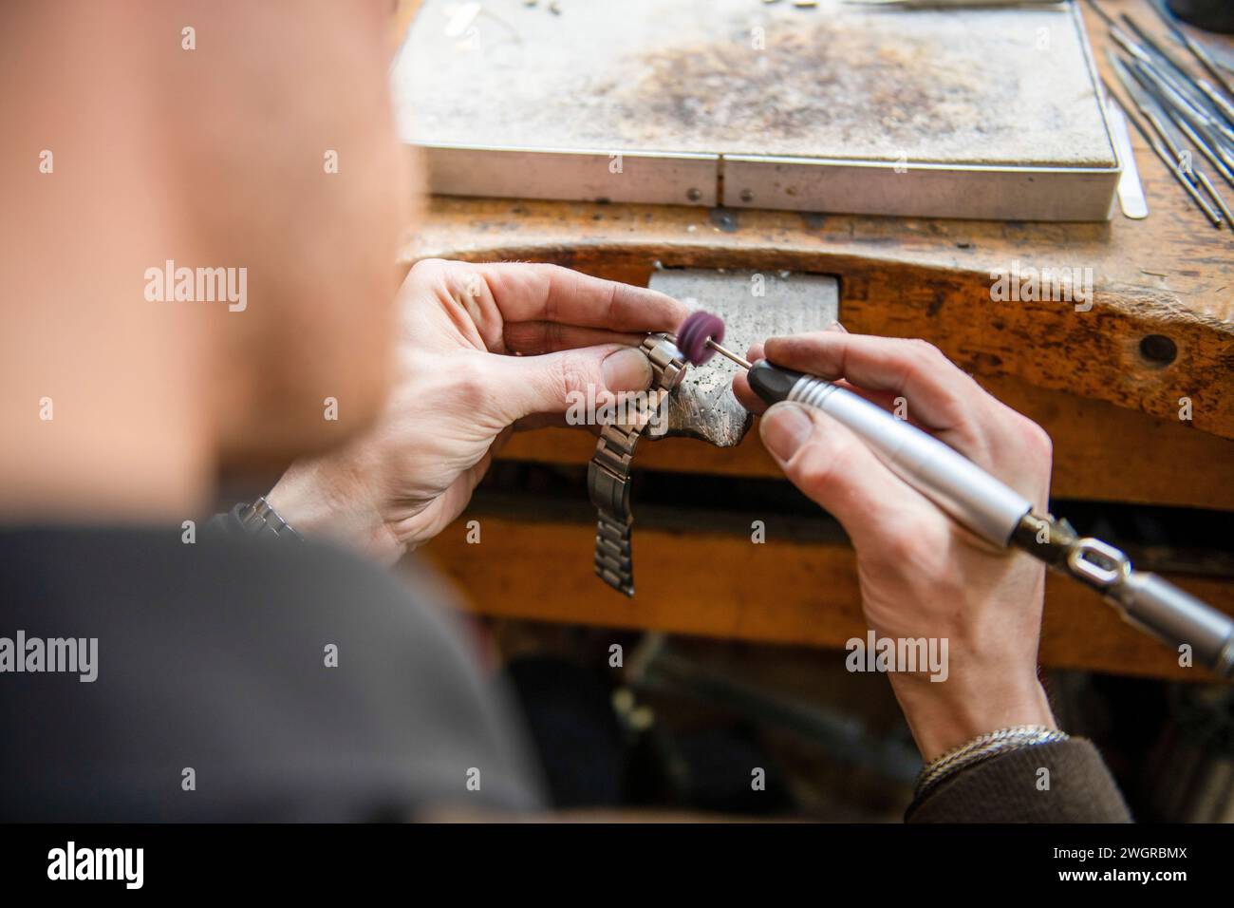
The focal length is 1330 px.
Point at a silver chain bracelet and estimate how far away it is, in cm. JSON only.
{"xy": [983, 751], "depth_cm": 52.6}
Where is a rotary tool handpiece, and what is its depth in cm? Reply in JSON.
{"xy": [905, 454], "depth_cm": 51.8}
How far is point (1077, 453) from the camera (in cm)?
69.3
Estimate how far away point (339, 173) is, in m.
0.387
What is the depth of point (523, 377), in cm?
60.8
